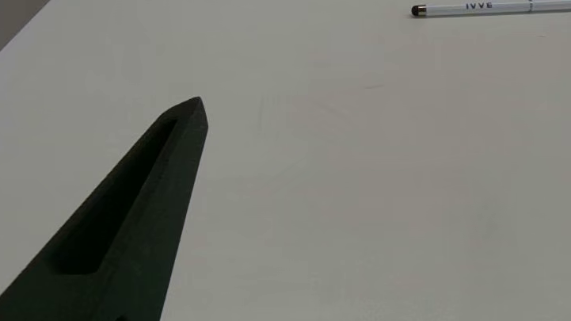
Roughly how far is the surface at (58, 135) from the surface at (511, 130) in the actual scene? Use meters. Reply in plain English.
=> It's about 0.271m.
Roughly how far is the surface at (341, 80) from the surface at (79, 264) in the actual scene? Use meters. Reply in plain English.
=> It's about 0.271m.
Roughly how far is the surface at (353, 206) from the surface at (219, 92) in the actual scene? Use meters. Reply in plain English.
=> It's about 0.136m.
So how far away from us is the surface at (219, 92) in this picture? Use meters. Reply in plain English.
=> The camera is 0.346m from the surface at (219, 92).
Does the surface at (353, 206) or the surface at (237, 142) sit farther from the camera? Reply in plain English.
=> The surface at (237, 142) is further.
is the surface at (58, 135) nearer to camera compared to the surface at (511, 130)
Reply YES or NO.
=> NO
Estimate the camera's range to the surface at (79, 264). Use meters. Reply in plain English.
=> The surface at (79, 264) sits about 0.085m away.
Tell me the distance between the camera and the surface at (341, 80). Use meters. Reply in plain English.
=> Looks like 0.337m.
